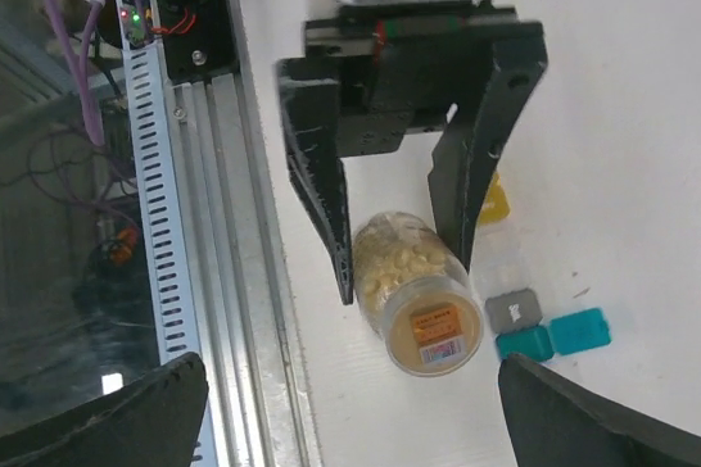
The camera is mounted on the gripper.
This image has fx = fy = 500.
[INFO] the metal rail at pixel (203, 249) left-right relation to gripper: left
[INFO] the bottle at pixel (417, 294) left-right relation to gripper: right
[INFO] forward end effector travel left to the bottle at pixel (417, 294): 4.0 centimeters
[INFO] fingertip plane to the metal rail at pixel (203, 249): 24.2 centimeters
